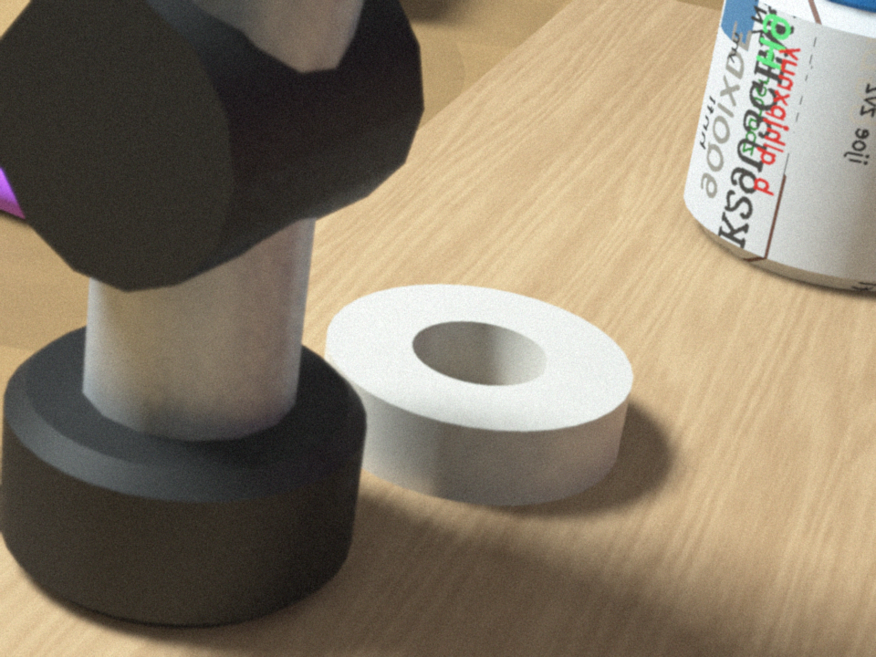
Question: Is the spot at pixel 447,192 nearer to the point the photo was taken from than the spot at pixel 83,74?
Answer: nope

Question: Is the spot at pixel 494,428 nearer to the point the photo was taken from than the spot at pixel 819,161?
Answer: yep

Question: What's the camera depth reading for the spot at pixel 22,421 (metres)? Leave out the unit.
Answer: 0.345

Question: How far is the spot at pixel 328,426 from me, looking through this camera (metres)? Leave out the unit.
Answer: 0.354

Question: What is the distance between the camera and the spot at pixel 87,119 (metres)? Leave out the unit.
Answer: 0.313

